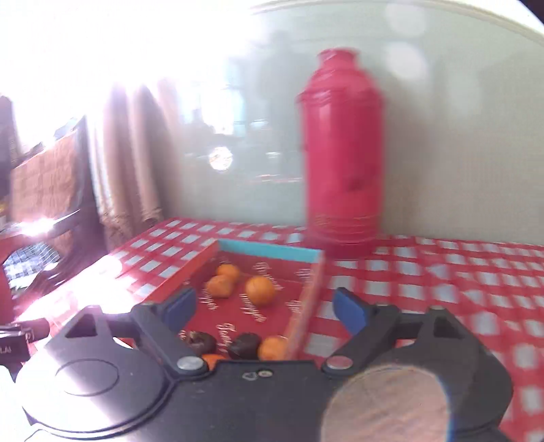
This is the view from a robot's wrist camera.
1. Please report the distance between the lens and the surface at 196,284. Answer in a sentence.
Looking through the camera, the surface at 196,284 is about 36 cm away.
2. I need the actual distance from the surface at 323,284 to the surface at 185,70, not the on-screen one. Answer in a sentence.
The segment joining the surface at 323,284 and the surface at 185,70 has a length of 64 cm.
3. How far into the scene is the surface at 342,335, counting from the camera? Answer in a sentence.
The surface at 342,335 appears at a camera distance of 27 cm.
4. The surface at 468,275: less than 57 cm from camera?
Yes
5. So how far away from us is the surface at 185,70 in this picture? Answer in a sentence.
The surface at 185,70 appears at a camera distance of 57 cm.
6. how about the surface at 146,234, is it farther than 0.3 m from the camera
Yes
